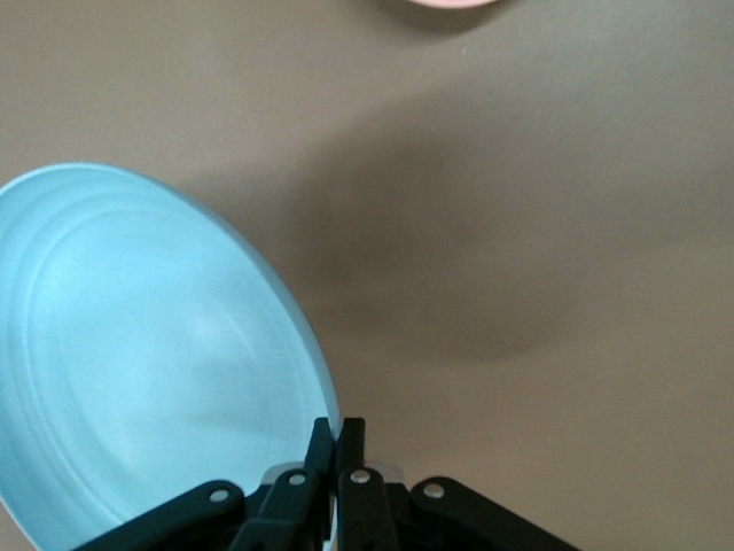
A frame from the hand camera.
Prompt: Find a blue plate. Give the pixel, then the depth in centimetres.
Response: (148, 355), 19.1cm

